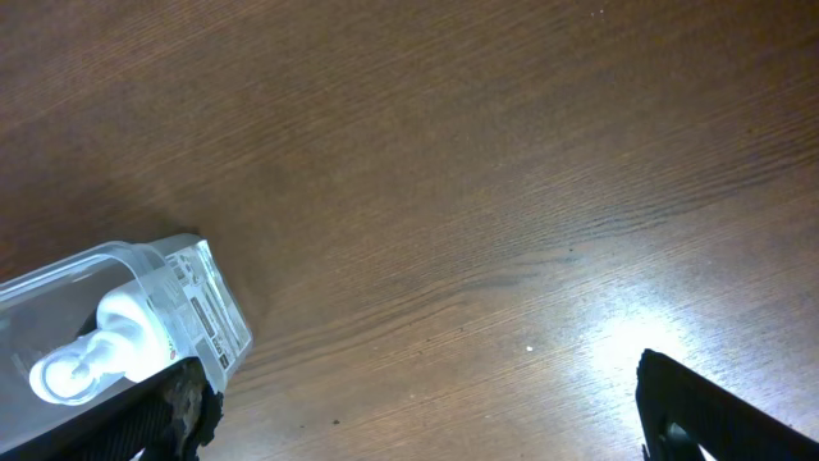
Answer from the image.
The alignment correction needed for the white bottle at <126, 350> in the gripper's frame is 167 mm to the left and 96 mm down.
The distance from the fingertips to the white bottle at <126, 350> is 227 mm.
